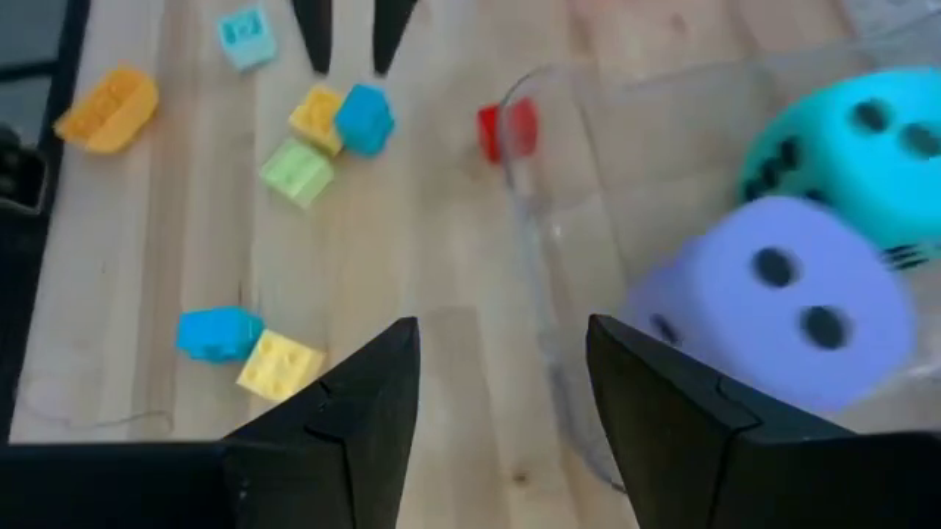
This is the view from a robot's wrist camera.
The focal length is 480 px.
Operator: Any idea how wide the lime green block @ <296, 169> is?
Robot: 1.4 inches
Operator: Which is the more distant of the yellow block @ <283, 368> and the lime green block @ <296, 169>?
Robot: The lime green block
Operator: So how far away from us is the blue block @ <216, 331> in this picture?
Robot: 9.8 inches
